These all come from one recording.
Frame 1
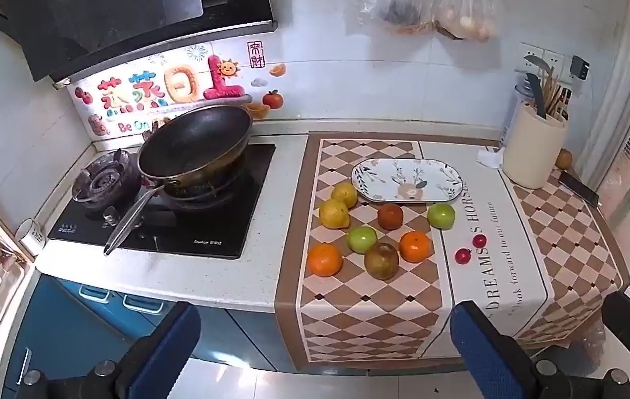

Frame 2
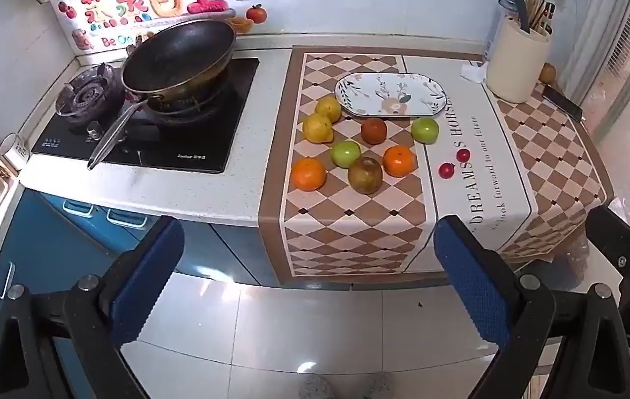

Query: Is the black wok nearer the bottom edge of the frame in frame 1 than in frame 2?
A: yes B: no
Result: A: yes
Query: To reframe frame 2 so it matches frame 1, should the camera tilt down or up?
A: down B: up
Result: B: up
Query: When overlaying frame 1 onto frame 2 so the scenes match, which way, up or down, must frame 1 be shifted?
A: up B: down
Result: A: up
